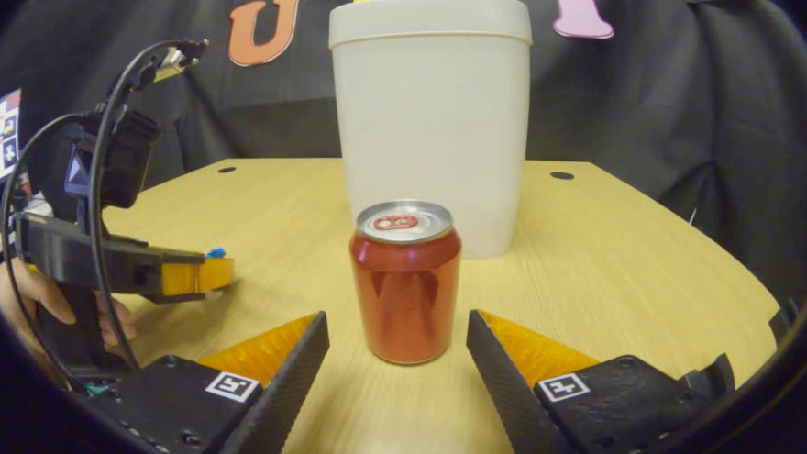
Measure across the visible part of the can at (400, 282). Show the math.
Actual size ≈ 6.0 cm
Endpoints: (355, 282), (458, 282)
Size in the image = 458 − 355 = 103 px
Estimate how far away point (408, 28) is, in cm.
22.9
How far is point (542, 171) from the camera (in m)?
0.619
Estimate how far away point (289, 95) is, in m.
0.790
